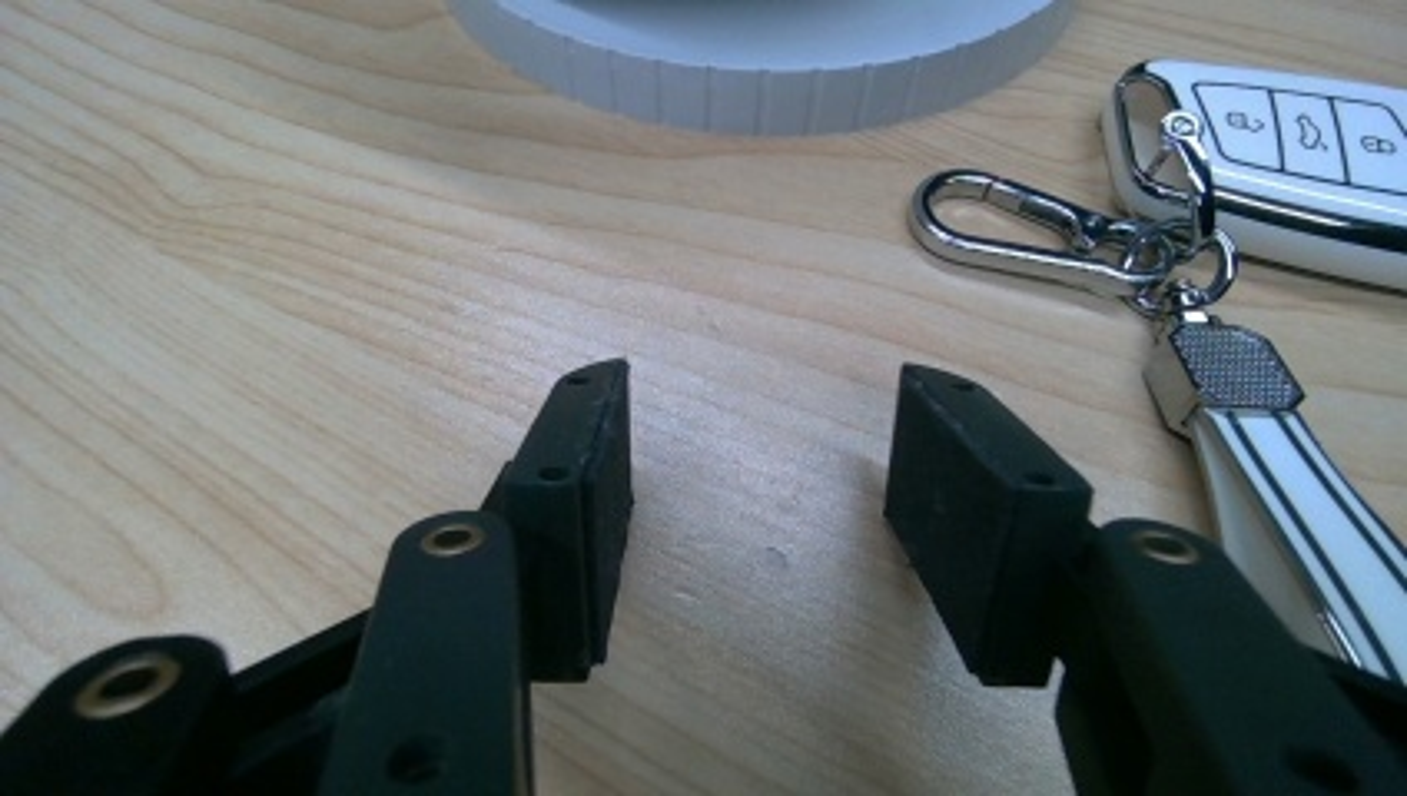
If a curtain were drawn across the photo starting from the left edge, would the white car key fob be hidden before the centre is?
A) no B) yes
A
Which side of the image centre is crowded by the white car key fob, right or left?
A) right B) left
A
